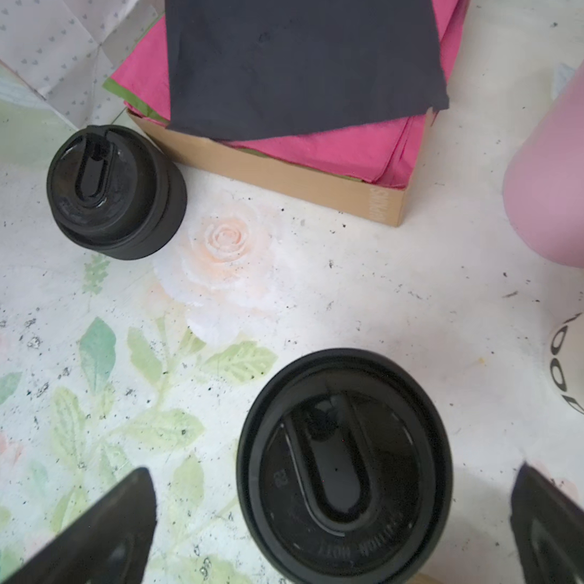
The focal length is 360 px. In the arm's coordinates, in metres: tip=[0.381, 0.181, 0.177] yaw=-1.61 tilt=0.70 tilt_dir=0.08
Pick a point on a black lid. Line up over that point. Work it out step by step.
Black lid: at (344, 450)
Spot straight below the gripper: (346, 447)
Gap right in the image ~ -0.001 m
Gap up in the image ~ -0.001 m
Image right, in the arm's axes = (cos(yaw), sin(yaw)) = (cos(-1.61), sin(-1.61)) = (-0.039, -0.999)
Image up, in the arm's axes = (-sin(yaw), cos(yaw)) = (0.999, -0.039)
Move = gap right * image right + gap up * image up = -0.001 * (-0.039, -0.999) + (-0.001) * (0.999, -0.039) = (-0.001, 0.001) m
Target = tip + move = (0.381, 0.181) + (-0.001, 0.001) = (0.380, 0.182) m
Distance to move = sqrt((-0.001)**2 + 0.001**2) = 0.001 m
Lined up to begin with (within 0.02 m)? 0.001 < 0.02, so yes
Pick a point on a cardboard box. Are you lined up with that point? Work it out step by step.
Cardboard box: at (348, 195)
Spot straight below the gripper: (346, 447)
Gap right in the image ~ -0.005 m
Gap up in the image ~ 0.136 m
Image right, in the arm's axes = (cos(yaw), sin(yaw)) = (cos(-1.61), sin(-1.61)) = (-0.039, -0.999)
Image up, in the arm's axes = (-sin(yaw), cos(yaw)) = (0.999, -0.039)
Move = gap right * image right + gap up * image up = -0.005 * (-0.039, -0.999) + 0.136 * (0.999, -0.039) = (0.136, 0.000) m
Target = tip + move = (0.381, 0.181) + (0.136, 0.000) = (0.517, 0.181) m
Distance to move = sqrt(0.136**2 + 0.000**2) = 0.136 m
Lined up (within 0.02 m)? 0.136 >= 0.02, so no
